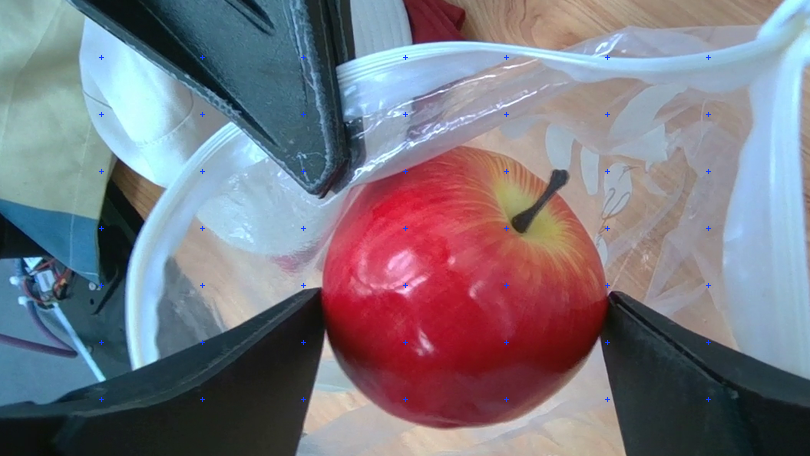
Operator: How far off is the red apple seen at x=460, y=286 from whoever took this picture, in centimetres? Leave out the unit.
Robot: 11.5
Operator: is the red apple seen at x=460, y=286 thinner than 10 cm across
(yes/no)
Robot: yes
